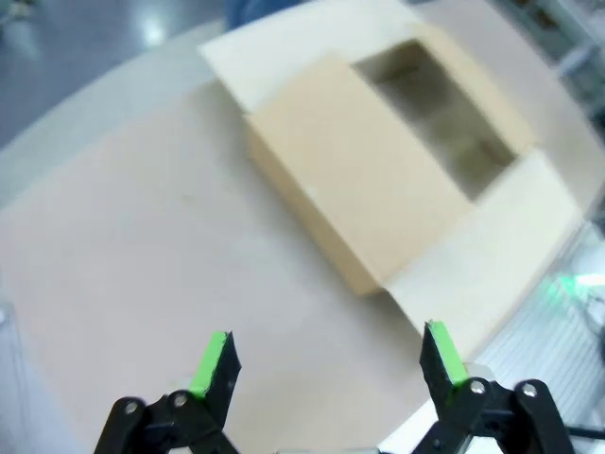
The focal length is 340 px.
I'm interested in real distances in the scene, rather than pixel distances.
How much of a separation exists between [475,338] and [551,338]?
45.2cm

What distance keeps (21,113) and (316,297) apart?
1.954 meters

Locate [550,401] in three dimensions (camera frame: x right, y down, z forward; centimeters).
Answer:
(7.2, 4.9, 7.2)

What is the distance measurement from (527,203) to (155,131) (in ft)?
1.796

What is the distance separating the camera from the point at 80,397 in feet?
1.173

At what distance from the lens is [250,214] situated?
1.490 feet

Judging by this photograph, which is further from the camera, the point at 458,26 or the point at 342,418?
the point at 458,26

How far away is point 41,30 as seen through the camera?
4.909 ft

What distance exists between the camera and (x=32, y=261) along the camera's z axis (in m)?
0.400

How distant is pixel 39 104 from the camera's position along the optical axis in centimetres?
137.4

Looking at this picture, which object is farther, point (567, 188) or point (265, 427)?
point (567, 188)

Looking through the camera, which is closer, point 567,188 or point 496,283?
point 496,283

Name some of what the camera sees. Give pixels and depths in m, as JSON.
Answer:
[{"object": "box", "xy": [351, 180], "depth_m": 0.351}]

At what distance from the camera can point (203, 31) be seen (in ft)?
5.151

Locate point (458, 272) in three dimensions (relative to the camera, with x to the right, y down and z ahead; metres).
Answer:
(0.176, 0.046, 0.362)

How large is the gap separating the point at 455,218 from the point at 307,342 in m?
0.232

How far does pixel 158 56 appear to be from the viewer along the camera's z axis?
1497 mm

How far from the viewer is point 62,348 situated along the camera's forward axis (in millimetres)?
373
